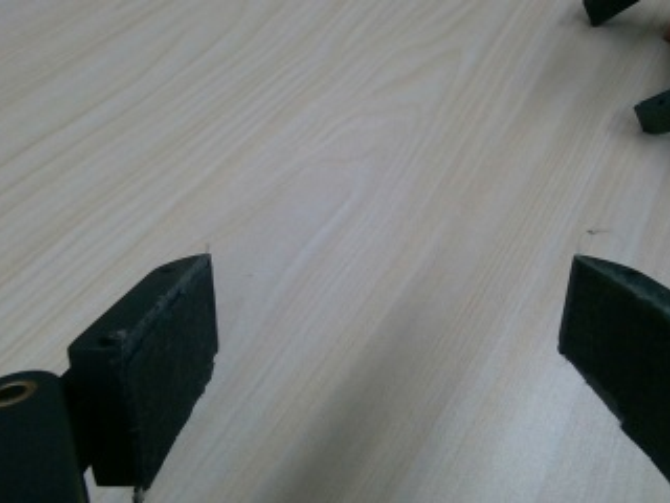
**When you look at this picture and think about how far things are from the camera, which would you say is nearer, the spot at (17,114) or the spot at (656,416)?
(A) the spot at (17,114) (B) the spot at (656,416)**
(B)

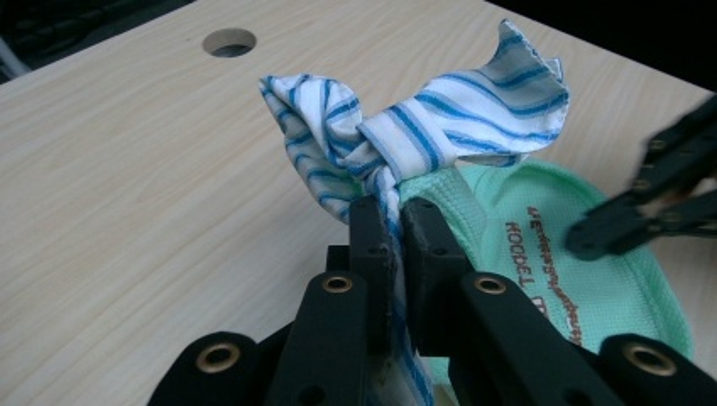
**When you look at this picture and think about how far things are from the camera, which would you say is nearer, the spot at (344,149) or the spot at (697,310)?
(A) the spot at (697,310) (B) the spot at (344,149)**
(B)

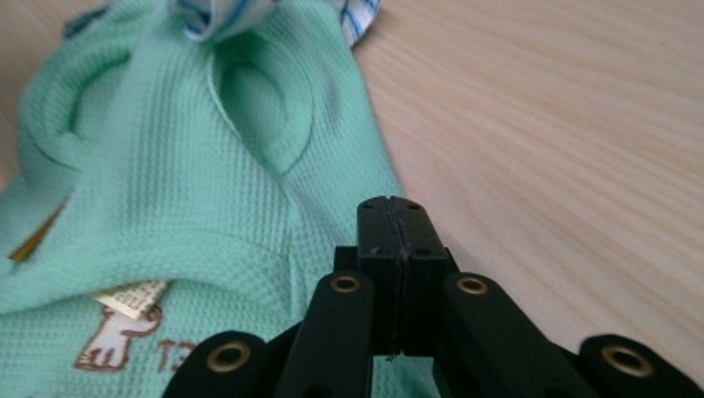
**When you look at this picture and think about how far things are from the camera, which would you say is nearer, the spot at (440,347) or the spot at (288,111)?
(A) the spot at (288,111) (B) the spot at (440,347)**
(B)

